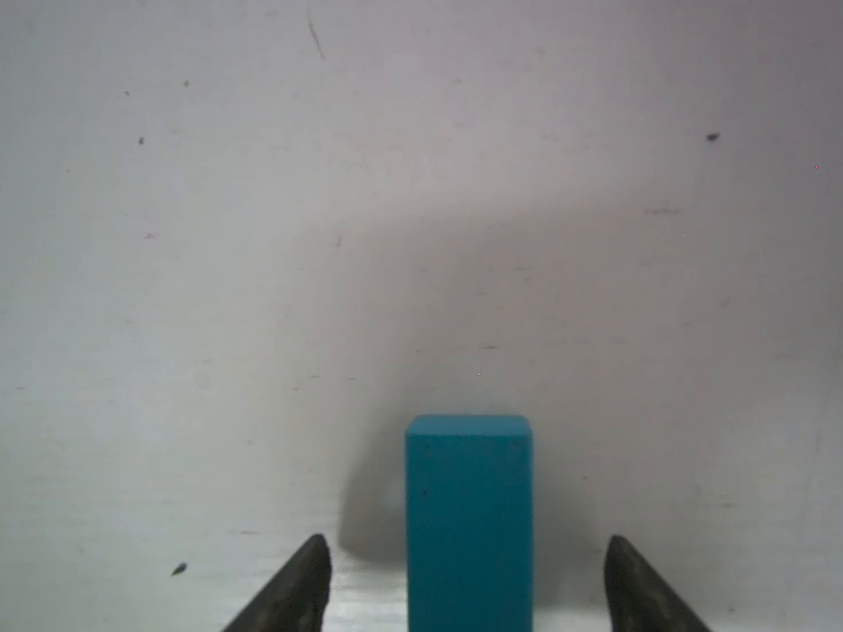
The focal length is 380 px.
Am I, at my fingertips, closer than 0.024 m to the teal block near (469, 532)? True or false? true
